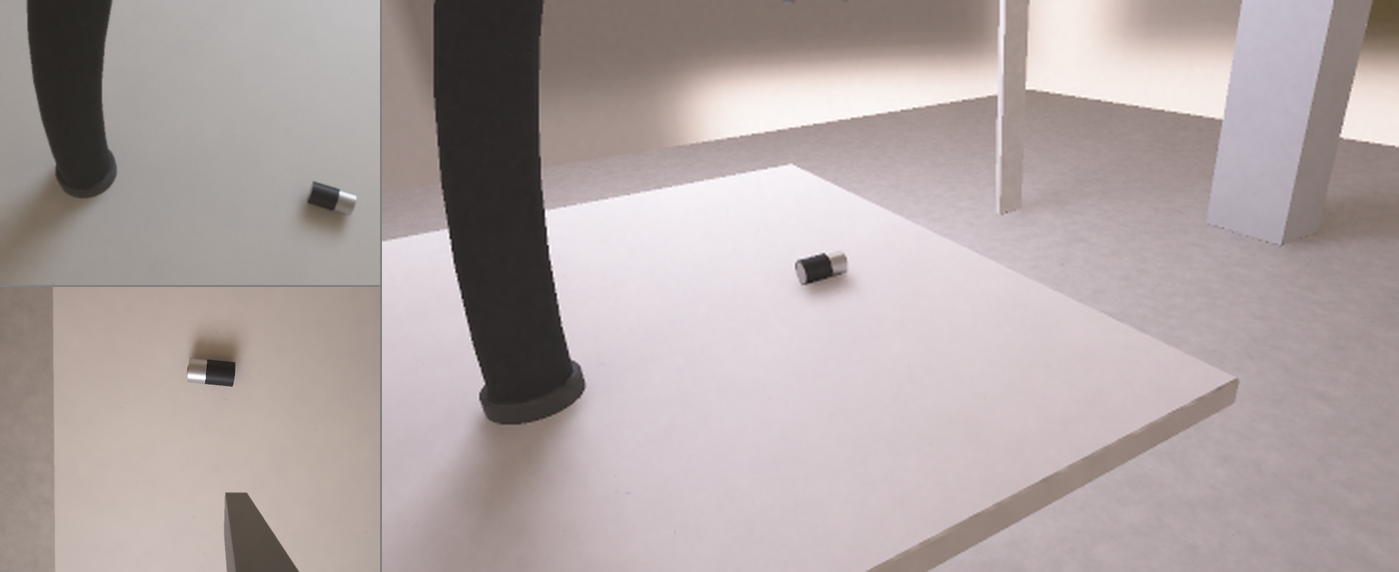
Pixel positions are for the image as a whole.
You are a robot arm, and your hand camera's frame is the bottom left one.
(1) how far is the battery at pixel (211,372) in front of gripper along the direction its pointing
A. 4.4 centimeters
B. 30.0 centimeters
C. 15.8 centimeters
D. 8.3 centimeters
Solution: B. 30.0 centimeters
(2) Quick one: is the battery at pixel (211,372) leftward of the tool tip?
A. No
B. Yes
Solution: A. No
